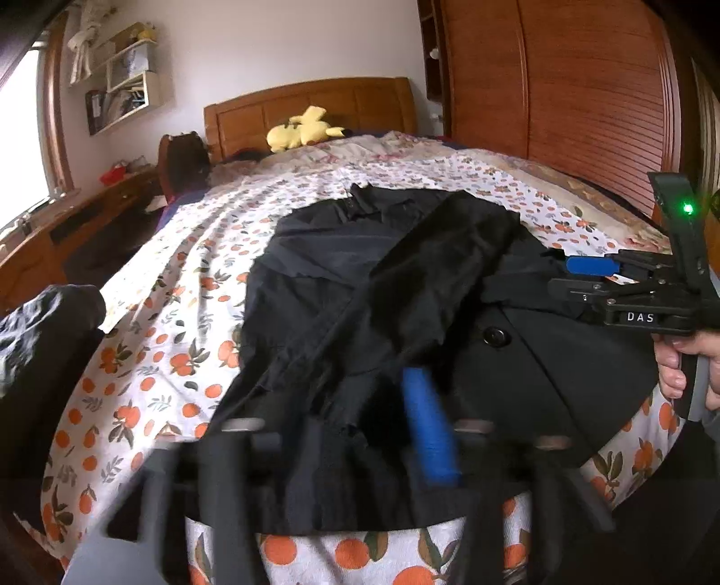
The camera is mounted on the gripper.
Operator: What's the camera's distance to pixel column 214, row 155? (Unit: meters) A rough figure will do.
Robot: Approximately 1.53 m.
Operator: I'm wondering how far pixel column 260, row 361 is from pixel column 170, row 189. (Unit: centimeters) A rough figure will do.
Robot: Approximately 122 cm.
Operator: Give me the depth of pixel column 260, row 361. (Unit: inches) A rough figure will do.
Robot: Approximately 10 in.
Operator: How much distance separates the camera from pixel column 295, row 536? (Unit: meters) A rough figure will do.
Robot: Approximately 0.12 m.
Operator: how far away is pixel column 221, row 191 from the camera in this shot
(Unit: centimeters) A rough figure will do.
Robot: Approximately 107 cm.
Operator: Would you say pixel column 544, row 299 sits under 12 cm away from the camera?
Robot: No.
